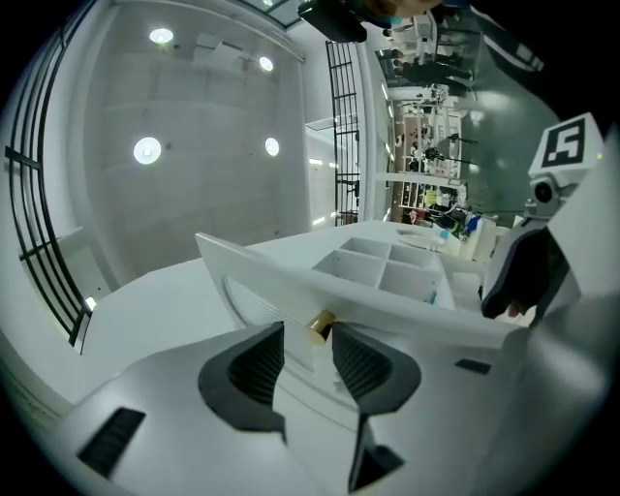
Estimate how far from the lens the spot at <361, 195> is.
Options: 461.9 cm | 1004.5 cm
461.9 cm
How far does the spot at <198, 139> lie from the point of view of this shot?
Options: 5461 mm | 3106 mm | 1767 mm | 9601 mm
3106 mm
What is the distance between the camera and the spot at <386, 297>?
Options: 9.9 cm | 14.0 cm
9.9 cm
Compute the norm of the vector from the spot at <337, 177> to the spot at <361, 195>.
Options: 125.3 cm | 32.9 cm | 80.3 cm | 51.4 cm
125.3 cm
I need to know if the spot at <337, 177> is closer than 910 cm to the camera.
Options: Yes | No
Yes
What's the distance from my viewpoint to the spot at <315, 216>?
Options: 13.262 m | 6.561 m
6.561 m
